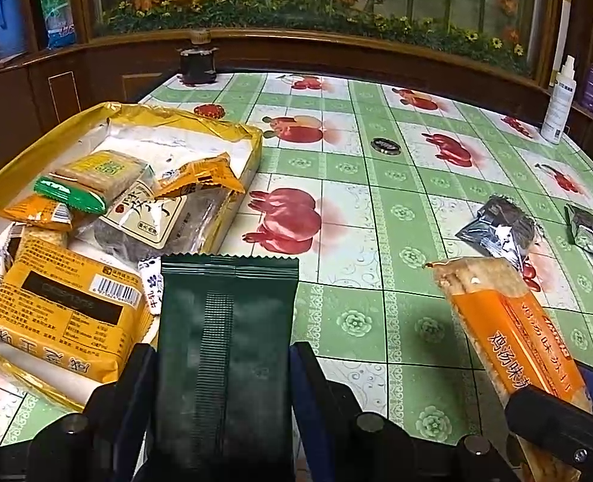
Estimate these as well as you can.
Q: Taking the dark green snack packet @ (223, 360) as the closer one, how much farther is the spot at pixel (109, 239) in millimetres?
A: 121 mm
Q: Taking the cracker pack @ (509, 324) as the closer one, how much farther is the spot at pixel (418, 356) in millimetres?
A: 82 mm
Q: Taking the spot at pixel (182, 277) as the closer one, how much farther is the spot at pixel (307, 287) in millimetres?
A: 119 mm
Q: Estimate the extra distance from the camera to the spot at pixel (317, 58) compared with the spot at pixel (506, 294). Report lengths in millimetres.
A: 1033 mm
Q: Work out how far the spot at pixel (282, 116) is from the camera's viewpoint. Report lengths in millimetres.
A: 474 mm
Q: Give me the direct distance from the cracker pack @ (509, 324) to the dark green snack packet @ (223, 360). Report lengths in millimetres.
A: 113 mm
